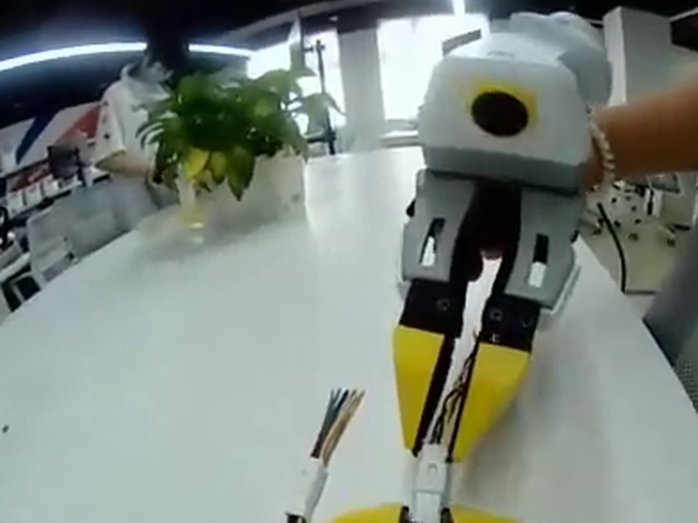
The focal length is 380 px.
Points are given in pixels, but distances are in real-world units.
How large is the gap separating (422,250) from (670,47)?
215.71 inches

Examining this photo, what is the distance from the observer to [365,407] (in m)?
0.215

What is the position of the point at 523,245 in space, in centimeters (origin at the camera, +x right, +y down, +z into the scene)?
(7.4, -0.9, 15.0)

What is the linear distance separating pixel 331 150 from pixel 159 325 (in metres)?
2.015

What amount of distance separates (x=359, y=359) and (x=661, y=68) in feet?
17.517

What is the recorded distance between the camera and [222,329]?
13.64 inches

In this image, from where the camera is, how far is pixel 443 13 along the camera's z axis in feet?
14.976

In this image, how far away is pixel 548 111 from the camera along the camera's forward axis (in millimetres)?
124

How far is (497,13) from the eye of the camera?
4.322 meters

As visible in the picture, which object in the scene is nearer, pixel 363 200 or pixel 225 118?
pixel 225 118

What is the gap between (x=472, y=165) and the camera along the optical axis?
0.530 ft

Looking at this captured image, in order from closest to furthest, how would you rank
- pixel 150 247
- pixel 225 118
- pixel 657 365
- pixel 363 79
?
pixel 657 365, pixel 225 118, pixel 150 247, pixel 363 79

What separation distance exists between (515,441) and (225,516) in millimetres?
160

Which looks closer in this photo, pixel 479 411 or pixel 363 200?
pixel 479 411

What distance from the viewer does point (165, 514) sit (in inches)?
6.25

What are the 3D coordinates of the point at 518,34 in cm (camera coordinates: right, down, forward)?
(6.9, -11.0, 14.0)

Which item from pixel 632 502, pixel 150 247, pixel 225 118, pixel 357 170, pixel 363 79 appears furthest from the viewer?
pixel 363 79

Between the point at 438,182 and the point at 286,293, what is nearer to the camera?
the point at 438,182

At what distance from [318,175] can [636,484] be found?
119.6 cm

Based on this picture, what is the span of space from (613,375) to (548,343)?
55 millimetres

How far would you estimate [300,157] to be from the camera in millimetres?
701

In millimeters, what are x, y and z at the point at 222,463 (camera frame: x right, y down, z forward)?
(-81, 112, 191)

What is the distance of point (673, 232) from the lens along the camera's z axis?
2.412 metres
